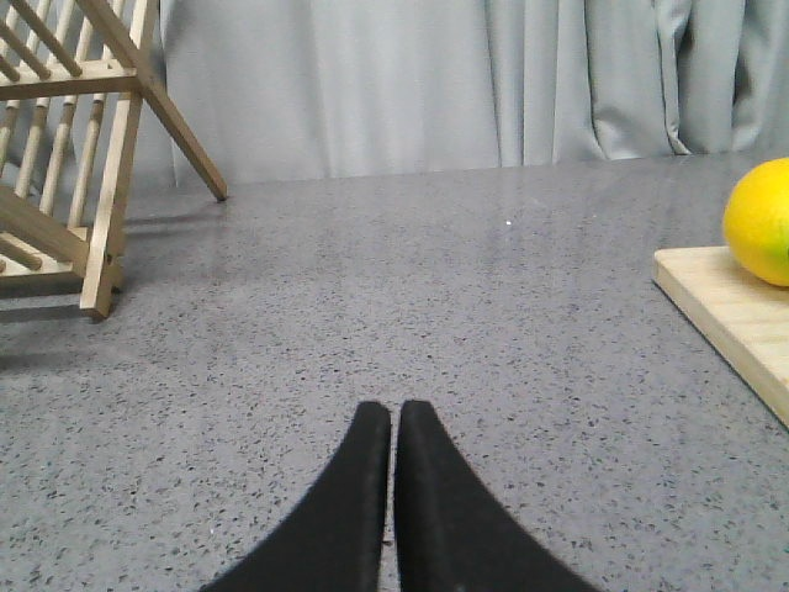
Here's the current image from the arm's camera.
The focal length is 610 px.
The wooden board seen at (741, 313): how far in front of the fingers, along the direction the hand points? Report lengths in m. Just the number. -> 0.174
Am I to the right of the wooden board seen at (741, 313), meaning I should slide left? -> No
